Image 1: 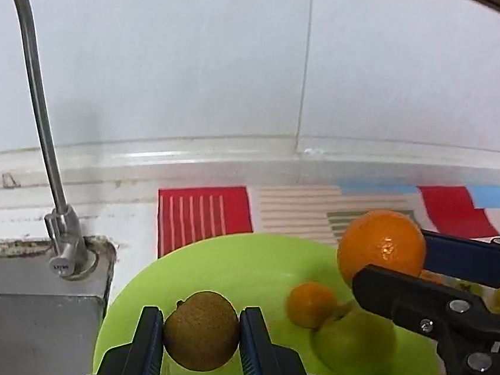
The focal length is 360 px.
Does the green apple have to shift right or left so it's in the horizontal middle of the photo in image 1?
left

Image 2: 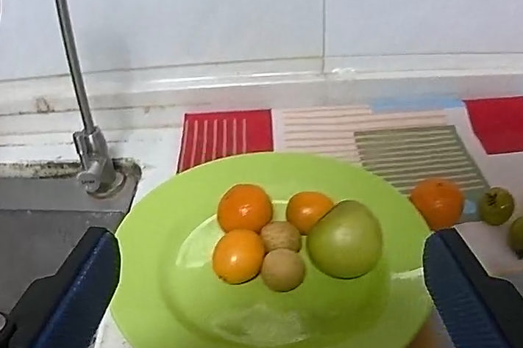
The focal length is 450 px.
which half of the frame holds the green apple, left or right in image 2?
right

